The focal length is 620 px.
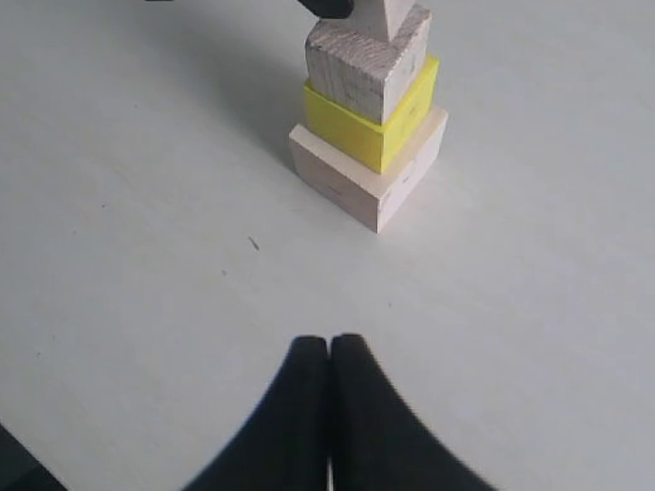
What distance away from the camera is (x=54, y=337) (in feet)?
1.589

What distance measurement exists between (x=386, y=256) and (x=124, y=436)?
0.232 metres

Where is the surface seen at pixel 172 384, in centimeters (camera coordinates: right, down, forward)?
(-11.5, 10.2, 46.7)

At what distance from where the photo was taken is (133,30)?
562 millimetres

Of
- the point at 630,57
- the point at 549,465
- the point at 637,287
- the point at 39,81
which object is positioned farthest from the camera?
the point at 39,81

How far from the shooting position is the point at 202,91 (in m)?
0.538

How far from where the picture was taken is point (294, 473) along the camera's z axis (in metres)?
0.074

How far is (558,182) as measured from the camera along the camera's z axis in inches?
19.32

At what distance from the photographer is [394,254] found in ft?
1.585

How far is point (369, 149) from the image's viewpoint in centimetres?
39.0

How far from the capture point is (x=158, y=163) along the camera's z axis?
1.710ft

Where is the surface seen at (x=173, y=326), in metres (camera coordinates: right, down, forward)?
(-0.118, 0.062, 0.480)

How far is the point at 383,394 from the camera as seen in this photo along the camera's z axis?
9.5cm

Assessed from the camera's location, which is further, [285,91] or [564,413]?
[285,91]

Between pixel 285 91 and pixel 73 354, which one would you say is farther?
pixel 285 91

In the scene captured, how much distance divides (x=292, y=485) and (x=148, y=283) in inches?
17.38

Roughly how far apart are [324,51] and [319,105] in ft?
0.201

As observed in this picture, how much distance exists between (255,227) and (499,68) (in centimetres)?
24.6

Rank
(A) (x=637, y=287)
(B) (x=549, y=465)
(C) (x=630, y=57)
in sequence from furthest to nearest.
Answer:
(C) (x=630, y=57), (A) (x=637, y=287), (B) (x=549, y=465)

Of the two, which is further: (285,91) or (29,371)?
(285,91)

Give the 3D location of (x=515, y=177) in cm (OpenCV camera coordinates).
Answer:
(14.9, -5.4, 49.5)

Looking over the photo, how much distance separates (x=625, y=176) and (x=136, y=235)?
389 mm

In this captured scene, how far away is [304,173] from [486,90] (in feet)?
0.567
